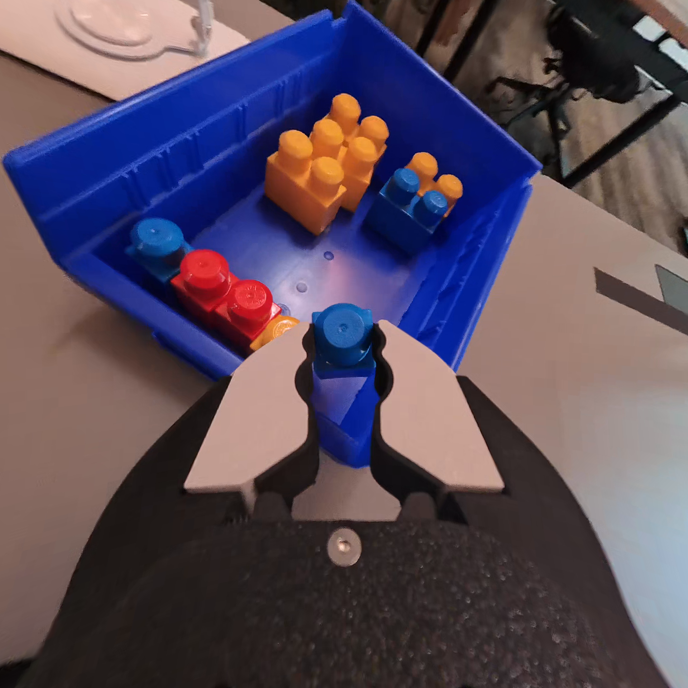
Prompt: Please tell me the depth of point (472, 80) as seen from the camera. Give it in cm.
Response: 192.3cm

Prompt: Please tell me the depth of point (377, 240) as seen from the camera. Give it in cm.
Response: 29.9cm

Prompt: Please tell me the depth of point (559, 233) as seen from the camera. Give it in cm.
Response: 43.4cm

Prompt: Please tell me the depth of point (550, 445) as seen from the camera. Give it in cm.
Response: 29.5cm

Prompt: Please tell me the depth of point (592, 164) as seen from the camera. Give it in cm.
Response: 169.7cm

Prompt: Please tell me the depth of point (24, 569) as seen from the camera. Give it in cm.
Response: 15.1cm

